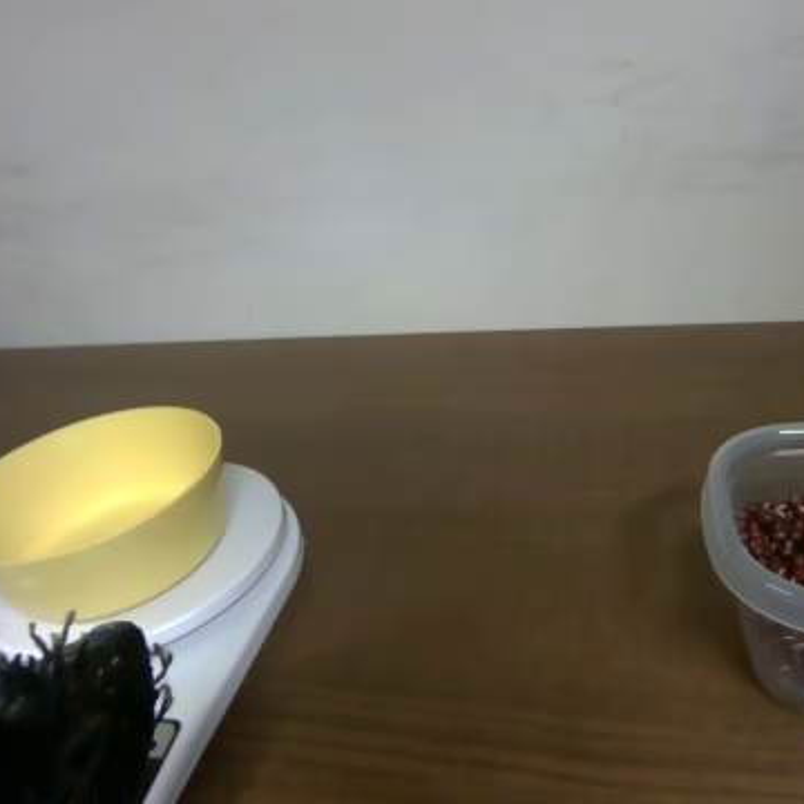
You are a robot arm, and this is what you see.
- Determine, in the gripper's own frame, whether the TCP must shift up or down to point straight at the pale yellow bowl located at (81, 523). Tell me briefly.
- Go down.
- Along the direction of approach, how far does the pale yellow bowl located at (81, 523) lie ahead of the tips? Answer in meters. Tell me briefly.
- That'd be 0.235 m.
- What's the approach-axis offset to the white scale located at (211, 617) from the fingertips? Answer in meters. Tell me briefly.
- 0.176 m in the pointing direction.
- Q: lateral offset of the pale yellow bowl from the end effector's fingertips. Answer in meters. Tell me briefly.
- Approximately 0.218 m left.
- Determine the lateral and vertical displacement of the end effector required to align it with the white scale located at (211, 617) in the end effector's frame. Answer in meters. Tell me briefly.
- Move 0.130 m left and 0.147 m down.
